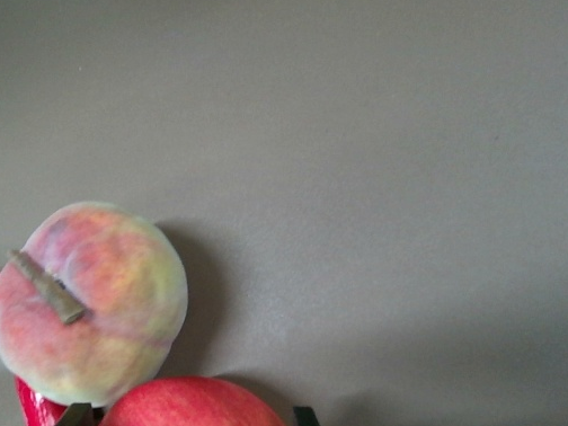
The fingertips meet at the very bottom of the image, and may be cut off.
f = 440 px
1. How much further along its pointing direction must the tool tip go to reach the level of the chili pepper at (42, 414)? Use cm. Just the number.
2.2
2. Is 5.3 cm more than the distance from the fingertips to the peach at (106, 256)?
No.
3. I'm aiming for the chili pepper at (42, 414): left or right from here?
left
